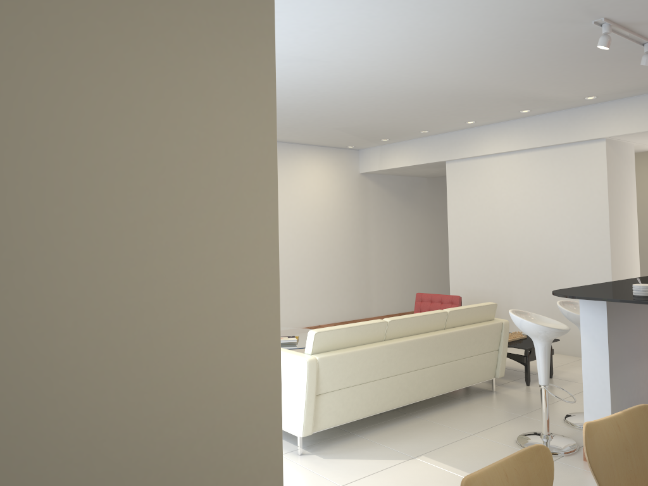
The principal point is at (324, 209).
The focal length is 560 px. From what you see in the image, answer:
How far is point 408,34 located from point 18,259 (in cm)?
353

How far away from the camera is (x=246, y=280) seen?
203 cm

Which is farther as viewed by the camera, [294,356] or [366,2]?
[294,356]

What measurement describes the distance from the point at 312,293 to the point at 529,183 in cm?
394

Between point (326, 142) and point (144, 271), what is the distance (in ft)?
25.6

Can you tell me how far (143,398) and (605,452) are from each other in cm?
177

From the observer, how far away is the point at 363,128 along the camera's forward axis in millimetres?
8236

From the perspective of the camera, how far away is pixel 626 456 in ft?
7.44

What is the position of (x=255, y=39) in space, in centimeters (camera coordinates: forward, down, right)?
(211, -64, -26)

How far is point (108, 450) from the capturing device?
5.59ft

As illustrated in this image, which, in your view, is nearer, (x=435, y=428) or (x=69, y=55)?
(x=69, y=55)

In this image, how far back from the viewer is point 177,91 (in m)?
1.90

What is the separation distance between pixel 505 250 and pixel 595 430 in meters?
6.05

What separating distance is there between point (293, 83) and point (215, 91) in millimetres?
3828

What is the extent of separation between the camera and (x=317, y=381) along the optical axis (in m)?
4.17

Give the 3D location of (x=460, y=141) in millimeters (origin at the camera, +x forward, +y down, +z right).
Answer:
(8563, -1047, 2084)

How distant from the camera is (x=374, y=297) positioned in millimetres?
10417

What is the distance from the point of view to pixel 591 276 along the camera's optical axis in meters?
7.07

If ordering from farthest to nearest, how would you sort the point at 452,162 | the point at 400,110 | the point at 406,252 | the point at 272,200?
1. the point at 406,252
2. the point at 452,162
3. the point at 400,110
4. the point at 272,200

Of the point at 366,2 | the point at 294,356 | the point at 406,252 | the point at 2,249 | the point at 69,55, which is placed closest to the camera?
the point at 2,249

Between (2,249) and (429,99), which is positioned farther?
(429,99)

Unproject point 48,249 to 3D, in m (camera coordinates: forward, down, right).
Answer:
(1.63, 0.11, -0.80)

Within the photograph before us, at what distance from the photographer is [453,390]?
17.5ft
